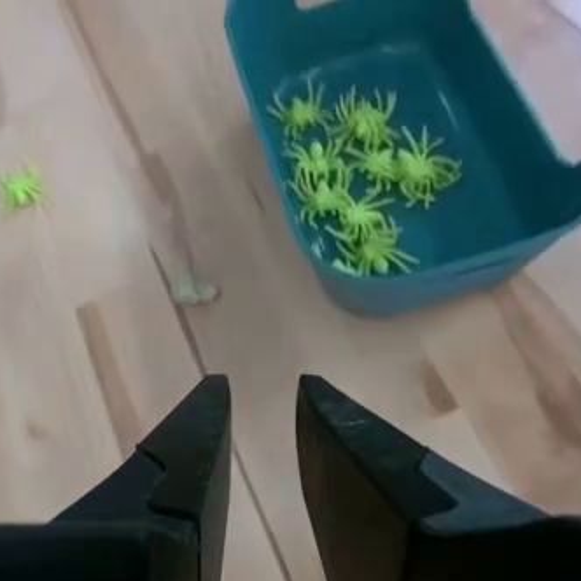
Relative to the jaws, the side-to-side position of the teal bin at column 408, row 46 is 79 mm to the right.
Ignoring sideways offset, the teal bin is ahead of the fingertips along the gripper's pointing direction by 202 mm.
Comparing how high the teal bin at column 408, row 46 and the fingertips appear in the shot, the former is higher.
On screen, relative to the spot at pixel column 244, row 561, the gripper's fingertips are higher.
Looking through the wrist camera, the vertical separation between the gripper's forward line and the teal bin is 78 mm up.
